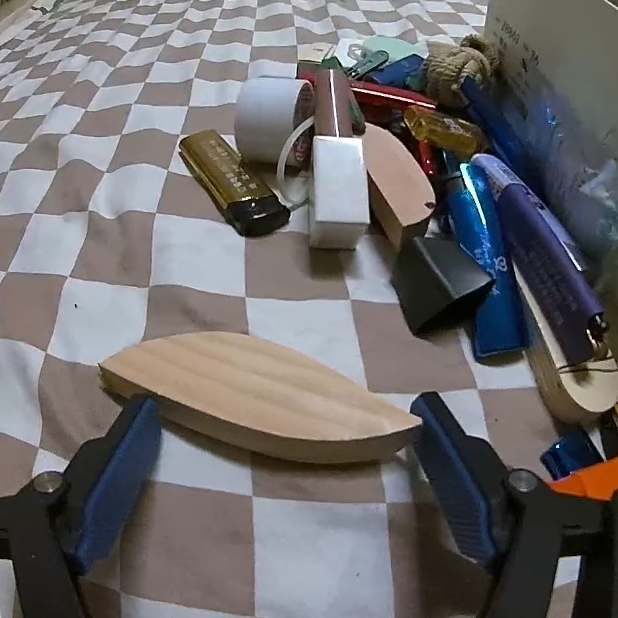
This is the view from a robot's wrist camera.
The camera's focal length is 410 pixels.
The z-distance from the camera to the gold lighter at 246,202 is 18 centimetres.
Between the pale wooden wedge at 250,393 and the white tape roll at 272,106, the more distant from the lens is the white tape roll.
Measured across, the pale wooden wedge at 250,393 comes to 3 centimetres.
